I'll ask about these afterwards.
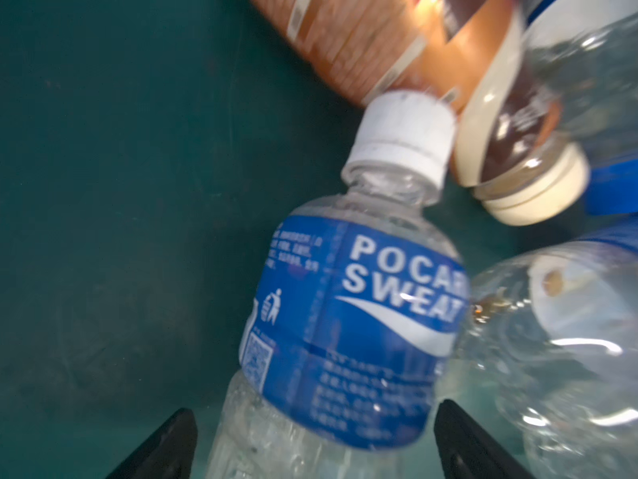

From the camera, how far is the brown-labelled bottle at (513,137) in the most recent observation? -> roughly 9.2 cm
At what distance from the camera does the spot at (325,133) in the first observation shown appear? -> roughly 11.9 cm
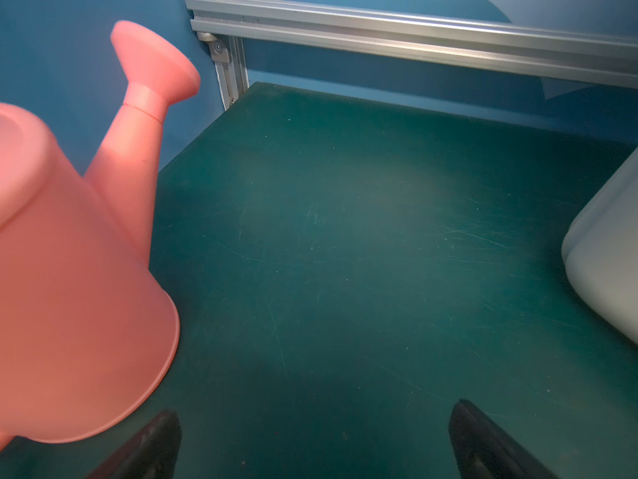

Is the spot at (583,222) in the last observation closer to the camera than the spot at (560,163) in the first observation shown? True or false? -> false
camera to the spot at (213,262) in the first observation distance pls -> roughly 11.3 cm
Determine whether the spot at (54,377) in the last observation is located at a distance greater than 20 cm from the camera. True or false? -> false
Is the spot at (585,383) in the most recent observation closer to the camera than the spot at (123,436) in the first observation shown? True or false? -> false
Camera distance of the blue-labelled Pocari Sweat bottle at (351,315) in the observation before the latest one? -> roughly 6.0 cm
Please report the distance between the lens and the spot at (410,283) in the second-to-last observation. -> roughly 6.2 cm
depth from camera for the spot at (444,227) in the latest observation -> roughly 23.9 cm
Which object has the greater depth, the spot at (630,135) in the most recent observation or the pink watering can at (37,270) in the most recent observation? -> the spot at (630,135) in the most recent observation
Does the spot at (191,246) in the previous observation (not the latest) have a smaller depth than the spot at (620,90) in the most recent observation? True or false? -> true
